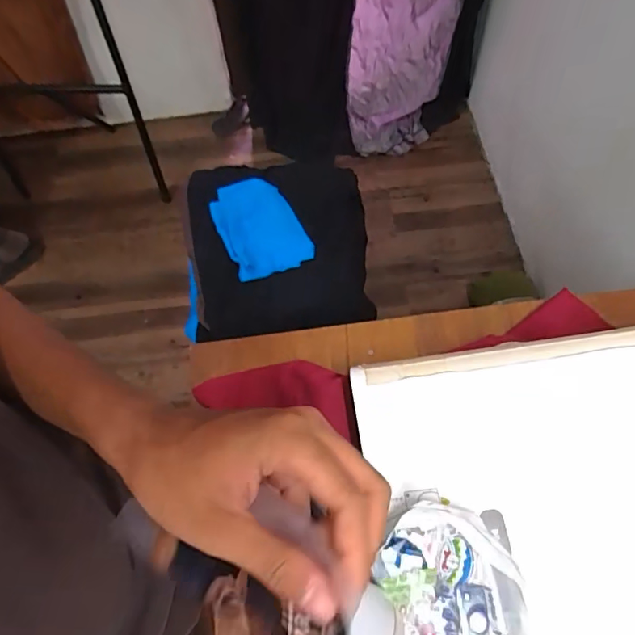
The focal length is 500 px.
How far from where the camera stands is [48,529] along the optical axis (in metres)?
0.270

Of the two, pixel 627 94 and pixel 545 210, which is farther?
pixel 545 210

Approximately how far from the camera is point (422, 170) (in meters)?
1.955

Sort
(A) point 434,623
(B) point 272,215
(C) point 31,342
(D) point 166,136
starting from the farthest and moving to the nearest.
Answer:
(D) point 166,136 → (B) point 272,215 → (A) point 434,623 → (C) point 31,342

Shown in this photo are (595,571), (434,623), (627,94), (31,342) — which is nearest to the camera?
(31,342)

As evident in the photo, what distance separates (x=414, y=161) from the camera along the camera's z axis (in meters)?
1.985

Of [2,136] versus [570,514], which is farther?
[2,136]

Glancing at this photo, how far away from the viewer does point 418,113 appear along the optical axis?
2059 millimetres

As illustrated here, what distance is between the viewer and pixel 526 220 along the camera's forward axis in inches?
87.31

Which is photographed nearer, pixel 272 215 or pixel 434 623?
pixel 434 623

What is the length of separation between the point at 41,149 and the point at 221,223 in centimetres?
131.0

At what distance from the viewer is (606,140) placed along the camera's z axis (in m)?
1.863

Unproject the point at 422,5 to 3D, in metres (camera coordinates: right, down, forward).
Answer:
(0.364, -1.080, 1.779)

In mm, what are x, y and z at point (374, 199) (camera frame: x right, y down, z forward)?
(209, -434, 1865)

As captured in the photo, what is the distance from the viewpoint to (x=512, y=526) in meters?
0.530

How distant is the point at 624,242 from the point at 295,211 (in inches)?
60.58

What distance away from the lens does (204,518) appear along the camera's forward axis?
0.737 feet

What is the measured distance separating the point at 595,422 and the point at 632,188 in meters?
1.689

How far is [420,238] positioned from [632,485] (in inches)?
53.51

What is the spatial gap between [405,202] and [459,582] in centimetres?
157.4

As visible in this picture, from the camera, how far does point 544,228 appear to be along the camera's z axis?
2170 millimetres

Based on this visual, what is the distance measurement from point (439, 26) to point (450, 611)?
193.7 centimetres

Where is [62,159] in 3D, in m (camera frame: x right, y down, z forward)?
(-1.007, -0.622, 1.964)
